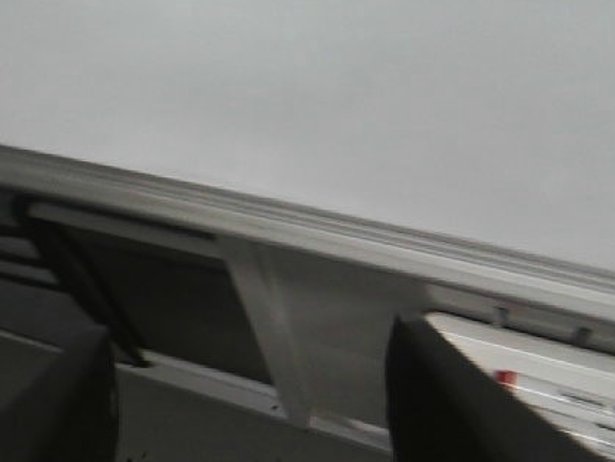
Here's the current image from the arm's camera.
The depth at the spot at pixel (294, 453) is 106.5 centimetres.
Of the two, the spot at pixel (286, 408) and the spot at pixel (367, 189), the one nearest the camera is the spot at pixel (367, 189).
Measured from the camera, the farther of the spot at pixel (172, 65) and the spot at pixel (480, 408) is the spot at pixel (172, 65).
The spot at pixel (284, 214) sits 28.5 centimetres from the camera.
The spot at pixel (254, 172) and the spot at pixel (294, 453) sit about 85.4 centimetres from each other.
The estimated depth of the spot at pixel (254, 172) from the camera is 28.2 centimetres.
Between the spot at pixel (284, 214) and the spot at pixel (172, 65), the distance is 7.3 centimetres.
